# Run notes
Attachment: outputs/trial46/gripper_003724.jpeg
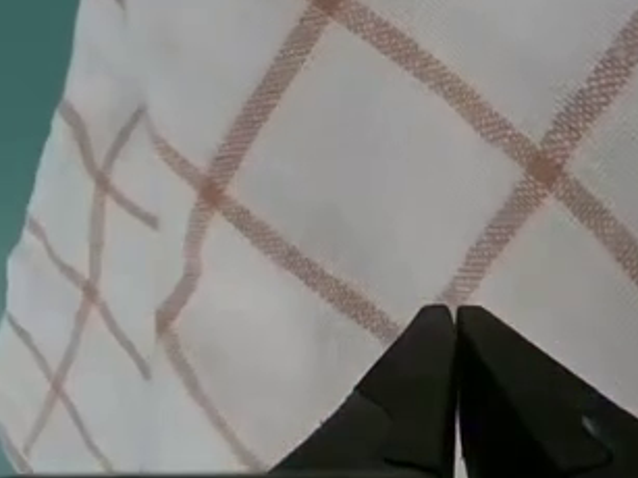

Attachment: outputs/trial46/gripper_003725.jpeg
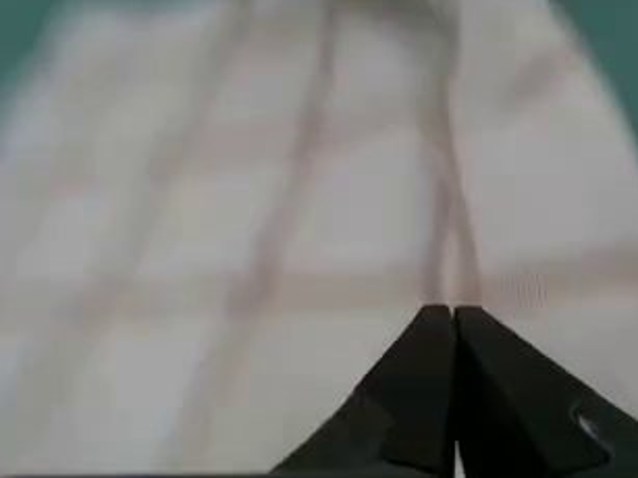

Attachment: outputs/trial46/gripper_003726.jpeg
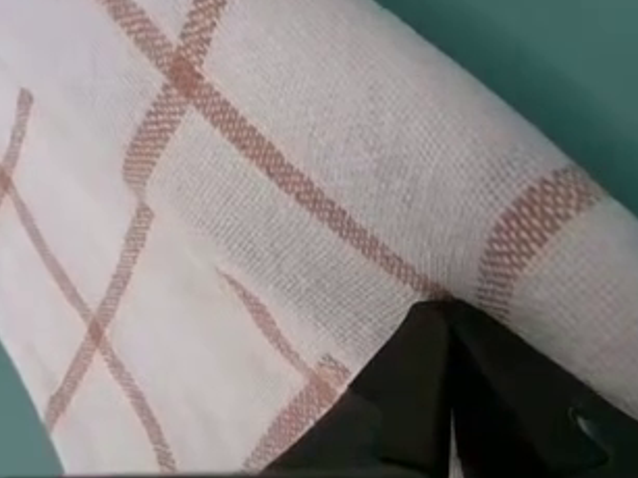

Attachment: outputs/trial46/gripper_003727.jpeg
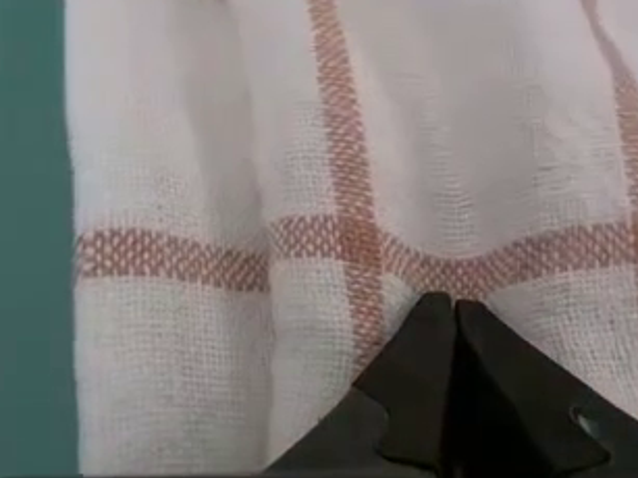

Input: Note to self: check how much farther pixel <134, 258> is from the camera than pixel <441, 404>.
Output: 3.9 cm.
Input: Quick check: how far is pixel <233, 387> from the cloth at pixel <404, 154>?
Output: 4.8 cm.
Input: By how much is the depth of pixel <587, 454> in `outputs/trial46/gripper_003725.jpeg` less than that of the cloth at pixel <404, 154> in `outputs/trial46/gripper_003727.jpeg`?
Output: 5.6 cm.
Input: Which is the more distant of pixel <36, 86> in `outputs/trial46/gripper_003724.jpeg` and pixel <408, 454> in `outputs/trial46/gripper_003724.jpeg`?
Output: Pixel <36, 86> in `outputs/trial46/gripper_003724.jpeg`.
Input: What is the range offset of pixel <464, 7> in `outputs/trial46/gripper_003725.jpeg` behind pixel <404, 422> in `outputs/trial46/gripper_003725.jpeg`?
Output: 16.8 cm.
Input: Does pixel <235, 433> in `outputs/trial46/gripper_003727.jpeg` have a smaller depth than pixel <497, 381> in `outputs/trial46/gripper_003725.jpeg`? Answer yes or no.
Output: No.
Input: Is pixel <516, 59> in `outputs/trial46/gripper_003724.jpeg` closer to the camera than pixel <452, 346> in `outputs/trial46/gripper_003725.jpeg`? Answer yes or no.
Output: No.
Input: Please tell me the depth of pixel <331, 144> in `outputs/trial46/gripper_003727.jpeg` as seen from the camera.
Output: 11.3 cm.
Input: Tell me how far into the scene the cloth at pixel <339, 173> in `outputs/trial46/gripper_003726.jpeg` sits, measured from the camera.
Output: 11.0 cm.
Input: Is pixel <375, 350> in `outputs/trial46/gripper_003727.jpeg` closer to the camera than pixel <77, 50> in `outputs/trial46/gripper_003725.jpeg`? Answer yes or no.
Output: Yes.
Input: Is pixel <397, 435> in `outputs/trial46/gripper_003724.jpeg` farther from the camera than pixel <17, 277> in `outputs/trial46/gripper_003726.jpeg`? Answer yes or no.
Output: No.
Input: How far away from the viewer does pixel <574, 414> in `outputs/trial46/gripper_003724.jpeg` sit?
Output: 6.7 cm.
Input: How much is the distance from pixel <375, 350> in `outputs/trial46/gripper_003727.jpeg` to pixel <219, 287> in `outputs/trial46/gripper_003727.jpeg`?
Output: 2.8 cm.
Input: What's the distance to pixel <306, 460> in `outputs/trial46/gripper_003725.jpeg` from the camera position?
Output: 6.1 cm.
